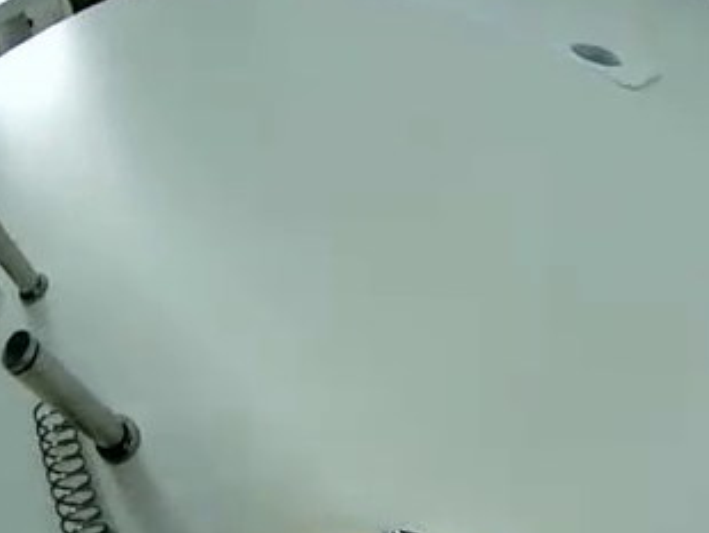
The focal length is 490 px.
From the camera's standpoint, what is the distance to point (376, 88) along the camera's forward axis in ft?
0.912

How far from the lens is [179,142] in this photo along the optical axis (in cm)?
25.7

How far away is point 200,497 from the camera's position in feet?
0.418

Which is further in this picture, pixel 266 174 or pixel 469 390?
pixel 266 174

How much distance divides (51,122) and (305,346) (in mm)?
305

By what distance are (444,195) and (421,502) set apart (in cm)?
13.0

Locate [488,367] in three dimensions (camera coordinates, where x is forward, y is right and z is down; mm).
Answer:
(149, 43, 32)

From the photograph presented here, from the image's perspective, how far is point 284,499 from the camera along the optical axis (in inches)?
4.95

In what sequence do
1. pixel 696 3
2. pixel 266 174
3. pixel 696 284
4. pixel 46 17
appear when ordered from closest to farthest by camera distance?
1. pixel 696 284
2. pixel 266 174
3. pixel 696 3
4. pixel 46 17

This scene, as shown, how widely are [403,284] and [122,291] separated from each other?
0.115 metres

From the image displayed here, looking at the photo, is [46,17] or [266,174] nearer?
[266,174]

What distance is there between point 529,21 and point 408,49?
13.3 centimetres

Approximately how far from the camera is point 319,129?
0.250 metres

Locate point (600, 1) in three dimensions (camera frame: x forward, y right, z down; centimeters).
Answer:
(42.6, 25.9, -30.3)

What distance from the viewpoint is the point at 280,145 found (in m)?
0.243

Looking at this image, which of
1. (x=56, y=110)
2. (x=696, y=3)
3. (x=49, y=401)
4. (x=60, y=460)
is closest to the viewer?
(x=49, y=401)

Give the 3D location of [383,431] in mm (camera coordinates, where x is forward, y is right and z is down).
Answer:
(138, 8, 49)

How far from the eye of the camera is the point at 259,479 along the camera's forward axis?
0.130m

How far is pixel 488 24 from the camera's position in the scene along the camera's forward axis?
353mm

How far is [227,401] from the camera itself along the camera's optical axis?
0.487ft

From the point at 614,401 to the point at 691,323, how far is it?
0.176ft

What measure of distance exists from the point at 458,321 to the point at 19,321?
190 millimetres

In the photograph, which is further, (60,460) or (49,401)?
(60,460)
